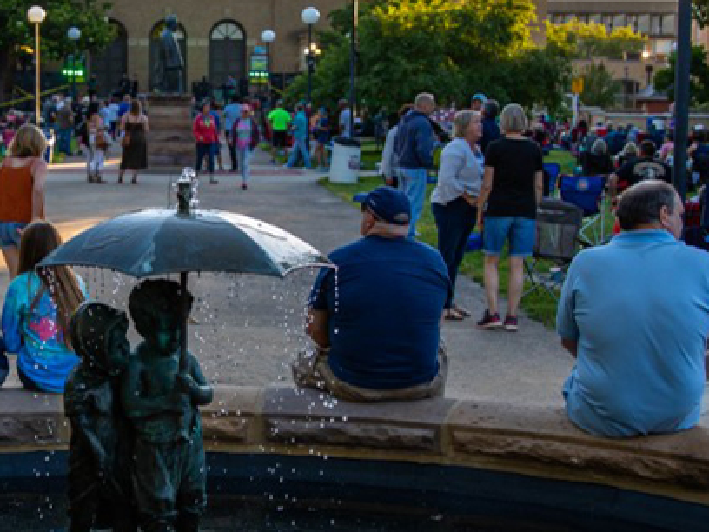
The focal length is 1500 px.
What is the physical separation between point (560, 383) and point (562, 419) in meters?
2.57

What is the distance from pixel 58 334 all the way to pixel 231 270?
3234mm

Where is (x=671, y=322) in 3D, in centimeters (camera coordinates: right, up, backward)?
(137, -25, -687)

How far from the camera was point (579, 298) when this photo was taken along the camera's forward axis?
7.01 meters

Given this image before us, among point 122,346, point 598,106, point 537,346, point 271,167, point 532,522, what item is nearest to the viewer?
point 122,346

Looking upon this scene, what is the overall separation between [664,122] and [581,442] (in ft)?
146

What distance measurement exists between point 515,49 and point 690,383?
3684 centimetres

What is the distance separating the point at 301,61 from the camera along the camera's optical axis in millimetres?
68063

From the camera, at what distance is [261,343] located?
11.2m

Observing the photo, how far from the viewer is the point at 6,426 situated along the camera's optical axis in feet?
23.9

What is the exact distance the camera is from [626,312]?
22.6 ft

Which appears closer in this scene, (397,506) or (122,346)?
(122,346)

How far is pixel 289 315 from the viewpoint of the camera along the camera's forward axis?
1278 cm

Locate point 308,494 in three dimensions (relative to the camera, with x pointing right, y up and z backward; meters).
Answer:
(-0.23, -1.12, -7.39)

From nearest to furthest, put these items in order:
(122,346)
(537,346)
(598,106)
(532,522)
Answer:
(122,346), (532,522), (537,346), (598,106)

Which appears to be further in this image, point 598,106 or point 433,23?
point 598,106

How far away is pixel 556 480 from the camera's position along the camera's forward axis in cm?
725

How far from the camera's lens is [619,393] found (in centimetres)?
703

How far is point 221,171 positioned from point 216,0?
128ft

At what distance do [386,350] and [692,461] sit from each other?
61.8 inches

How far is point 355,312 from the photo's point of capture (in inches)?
300

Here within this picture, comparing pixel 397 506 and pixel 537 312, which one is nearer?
pixel 397 506

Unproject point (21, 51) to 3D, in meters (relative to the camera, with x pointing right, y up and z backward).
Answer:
(-12.01, 7.80, -53.29)
